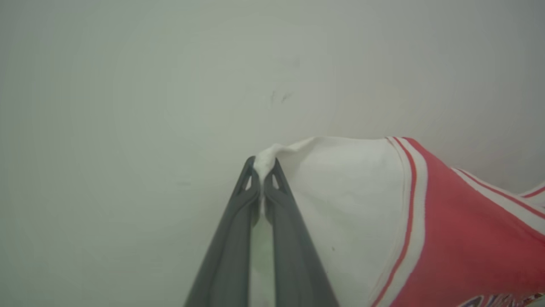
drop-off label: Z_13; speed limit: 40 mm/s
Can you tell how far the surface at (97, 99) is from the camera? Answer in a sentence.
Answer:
Looking through the camera, the surface at (97, 99) is about 20.5 centimeters away.
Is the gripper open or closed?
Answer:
Closed, pinching some fabric
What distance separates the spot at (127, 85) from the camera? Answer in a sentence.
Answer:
The spot at (127, 85) appears at a camera distance of 20.3 centimeters.
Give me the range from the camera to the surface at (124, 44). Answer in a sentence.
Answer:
The surface at (124, 44) lies at roughly 19.1 centimeters from the camera.
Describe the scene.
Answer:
A dark gripper is holding the edge of a white and red piece of fabric with striped trim. The fabric spreads out to the right, with part of some lettering near the bottom. The background is a plain, pale grey-green surface with a few faint marks.
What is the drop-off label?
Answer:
Z_13
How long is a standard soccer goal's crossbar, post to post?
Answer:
7.32 metres (8 yards)
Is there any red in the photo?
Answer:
Yes, part of the fabric is red.
